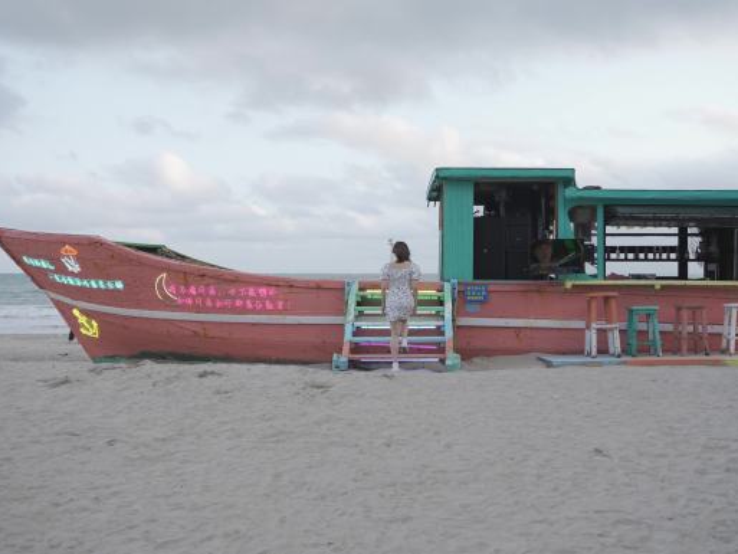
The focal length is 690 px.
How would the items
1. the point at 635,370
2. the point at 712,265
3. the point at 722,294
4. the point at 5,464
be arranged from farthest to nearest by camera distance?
the point at 712,265 > the point at 722,294 > the point at 635,370 > the point at 5,464

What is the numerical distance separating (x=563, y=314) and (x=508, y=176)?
6.84 feet

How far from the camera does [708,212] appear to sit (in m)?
10.1

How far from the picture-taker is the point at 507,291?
9390 millimetres

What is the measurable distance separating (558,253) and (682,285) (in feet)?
5.91

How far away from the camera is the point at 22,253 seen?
9655mm

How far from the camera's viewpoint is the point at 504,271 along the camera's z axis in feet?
36.0

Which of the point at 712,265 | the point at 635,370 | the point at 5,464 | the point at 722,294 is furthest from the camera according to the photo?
the point at 712,265

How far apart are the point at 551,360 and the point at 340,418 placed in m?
3.70

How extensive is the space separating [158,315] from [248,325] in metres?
1.20

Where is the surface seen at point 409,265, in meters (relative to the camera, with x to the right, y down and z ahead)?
(0.51, -0.15, 8.70)

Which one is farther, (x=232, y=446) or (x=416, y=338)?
(x=416, y=338)

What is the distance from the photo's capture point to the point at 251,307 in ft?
30.5

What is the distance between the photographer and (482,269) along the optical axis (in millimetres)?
11033

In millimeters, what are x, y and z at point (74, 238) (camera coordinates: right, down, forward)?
(-3904, -514, 9201)

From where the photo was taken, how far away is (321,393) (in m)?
6.97

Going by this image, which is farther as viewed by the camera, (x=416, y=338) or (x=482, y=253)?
(x=482, y=253)

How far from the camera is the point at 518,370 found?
326 inches

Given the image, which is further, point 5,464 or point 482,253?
point 482,253

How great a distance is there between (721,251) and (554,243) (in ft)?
15.6

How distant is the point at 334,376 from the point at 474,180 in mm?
3809

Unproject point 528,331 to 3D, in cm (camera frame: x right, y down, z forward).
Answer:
(222, 76, 948)

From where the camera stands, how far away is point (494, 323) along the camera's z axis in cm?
944
